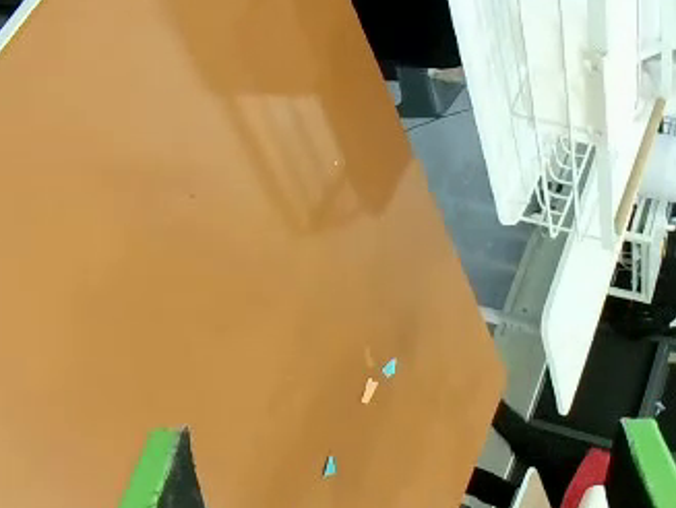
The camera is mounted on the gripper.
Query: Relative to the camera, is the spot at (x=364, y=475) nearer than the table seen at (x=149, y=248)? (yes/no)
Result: no
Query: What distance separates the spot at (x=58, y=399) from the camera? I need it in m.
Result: Close to 0.454 m.
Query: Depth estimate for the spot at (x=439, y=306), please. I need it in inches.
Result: It's 38.9 in away.
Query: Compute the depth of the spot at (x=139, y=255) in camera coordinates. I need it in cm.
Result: 49.5 cm or so.
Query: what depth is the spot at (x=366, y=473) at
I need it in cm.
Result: Its depth is about 89.3 cm.
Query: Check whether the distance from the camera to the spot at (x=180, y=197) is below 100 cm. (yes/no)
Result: yes
